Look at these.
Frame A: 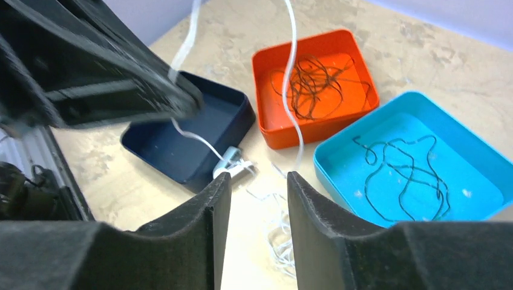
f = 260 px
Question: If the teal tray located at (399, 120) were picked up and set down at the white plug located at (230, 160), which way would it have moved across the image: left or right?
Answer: left

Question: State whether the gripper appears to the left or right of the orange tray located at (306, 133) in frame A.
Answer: left

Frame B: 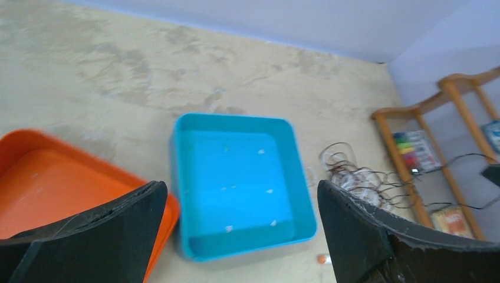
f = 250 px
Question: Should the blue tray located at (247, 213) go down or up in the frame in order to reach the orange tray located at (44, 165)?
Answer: up

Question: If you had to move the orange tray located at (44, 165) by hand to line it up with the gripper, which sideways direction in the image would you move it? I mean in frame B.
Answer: right

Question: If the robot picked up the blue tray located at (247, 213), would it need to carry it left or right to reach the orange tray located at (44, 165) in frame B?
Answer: left

